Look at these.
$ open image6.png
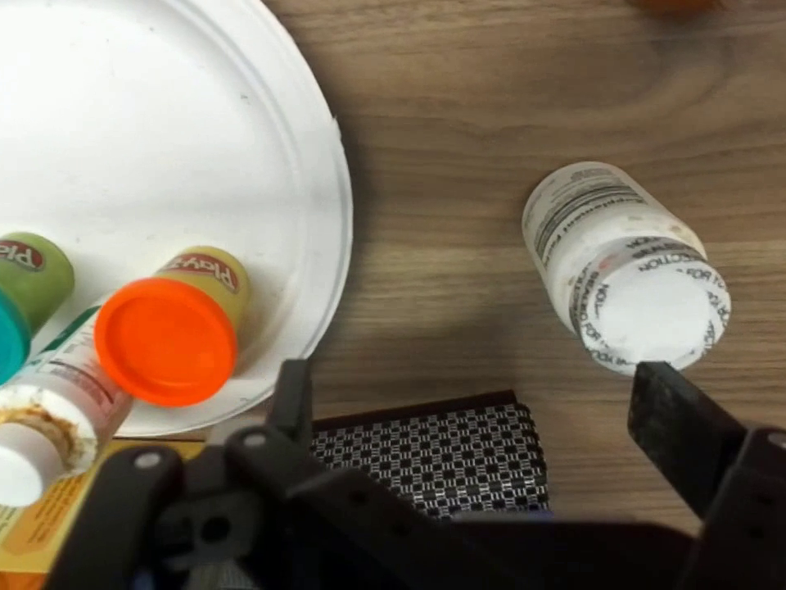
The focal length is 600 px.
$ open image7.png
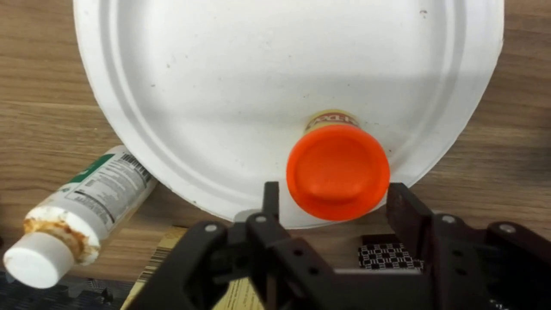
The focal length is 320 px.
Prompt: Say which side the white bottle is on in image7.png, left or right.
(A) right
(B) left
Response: B

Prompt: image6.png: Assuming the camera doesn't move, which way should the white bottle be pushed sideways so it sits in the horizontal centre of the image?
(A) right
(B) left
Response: B

